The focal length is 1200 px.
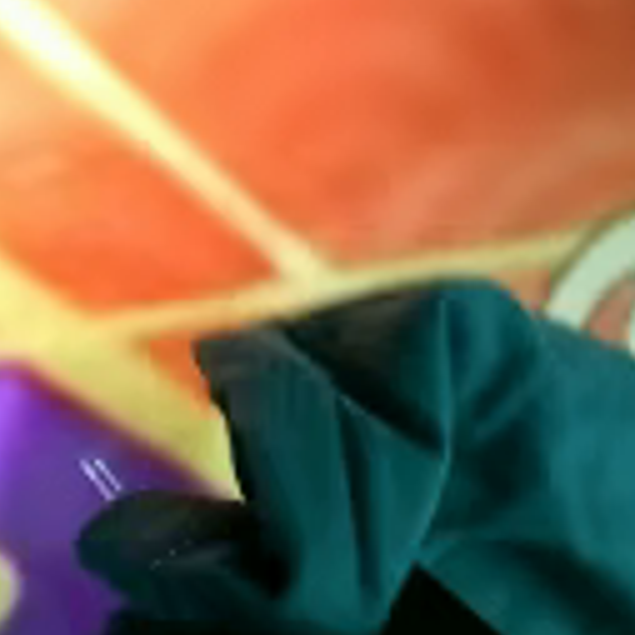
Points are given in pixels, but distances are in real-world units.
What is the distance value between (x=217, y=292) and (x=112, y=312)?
0.02 metres

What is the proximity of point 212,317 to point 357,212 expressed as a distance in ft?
0.10

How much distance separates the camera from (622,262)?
251mm

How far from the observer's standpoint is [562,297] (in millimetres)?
247

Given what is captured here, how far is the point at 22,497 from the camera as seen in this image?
0.20 m

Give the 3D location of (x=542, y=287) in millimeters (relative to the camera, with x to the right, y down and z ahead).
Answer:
(46, -6, 244)

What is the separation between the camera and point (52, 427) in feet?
0.66

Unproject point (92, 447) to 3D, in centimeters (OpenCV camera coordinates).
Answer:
(-3.8, 2.2, 20.6)

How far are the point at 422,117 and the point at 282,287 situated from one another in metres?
0.04

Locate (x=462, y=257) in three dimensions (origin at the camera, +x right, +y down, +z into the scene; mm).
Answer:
(28, -11, 231)

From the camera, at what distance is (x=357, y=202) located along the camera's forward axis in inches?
8.42

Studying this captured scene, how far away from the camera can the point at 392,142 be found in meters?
0.21

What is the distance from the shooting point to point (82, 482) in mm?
207

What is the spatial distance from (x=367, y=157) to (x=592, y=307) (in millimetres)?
69

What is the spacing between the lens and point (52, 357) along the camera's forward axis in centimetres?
19.6

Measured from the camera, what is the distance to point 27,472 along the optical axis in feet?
0.66

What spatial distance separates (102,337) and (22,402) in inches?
0.66
